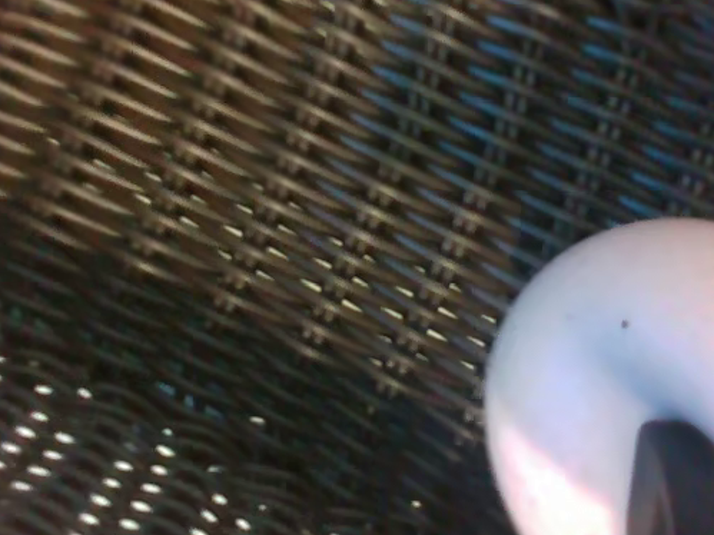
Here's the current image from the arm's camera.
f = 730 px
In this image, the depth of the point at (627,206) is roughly 22 centimetres.
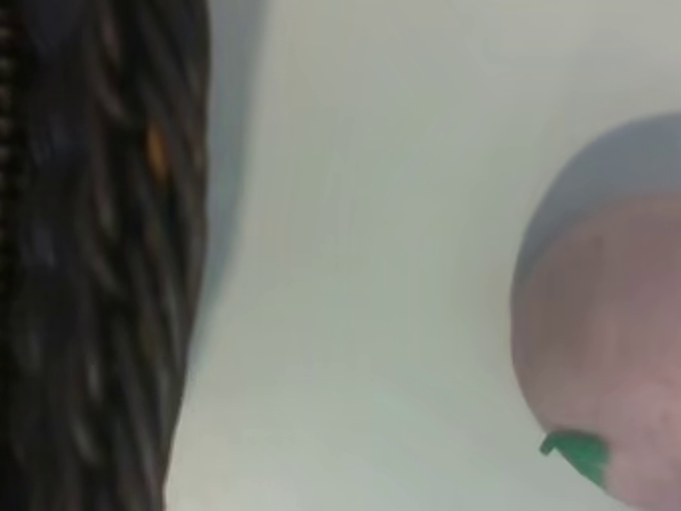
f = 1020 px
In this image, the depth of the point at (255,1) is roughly 27 centimetres.
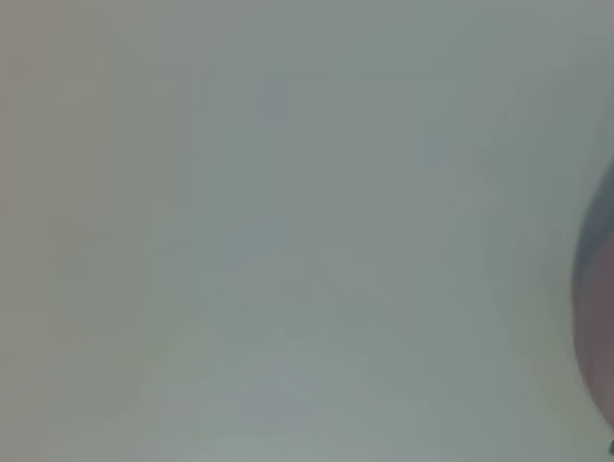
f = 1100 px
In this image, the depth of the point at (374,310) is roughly 25 centimetres.
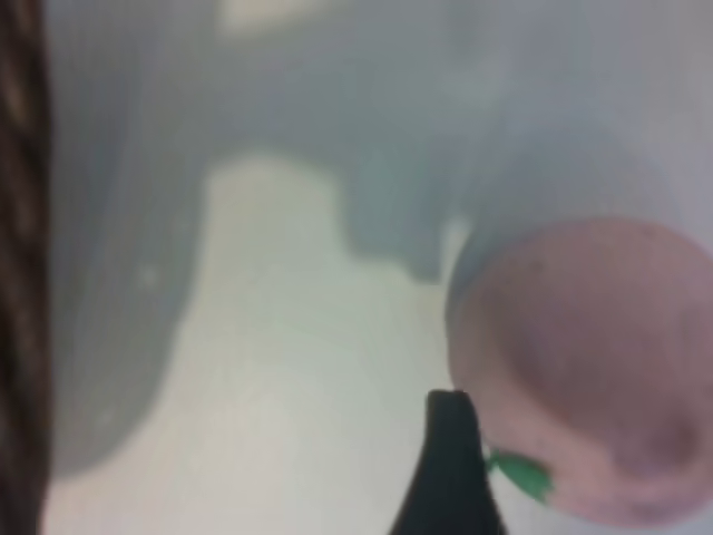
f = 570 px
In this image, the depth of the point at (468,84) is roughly 15 centimetres.
